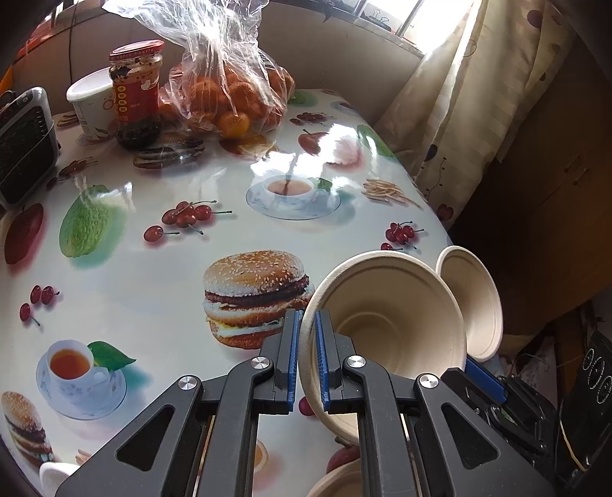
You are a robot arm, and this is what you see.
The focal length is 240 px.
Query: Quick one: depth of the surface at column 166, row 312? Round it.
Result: ~16 cm
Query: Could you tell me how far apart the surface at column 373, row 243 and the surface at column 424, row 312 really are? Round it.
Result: ~11 cm
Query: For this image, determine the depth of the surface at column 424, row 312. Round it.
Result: ~17 cm
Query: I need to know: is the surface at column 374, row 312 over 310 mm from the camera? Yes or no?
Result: No
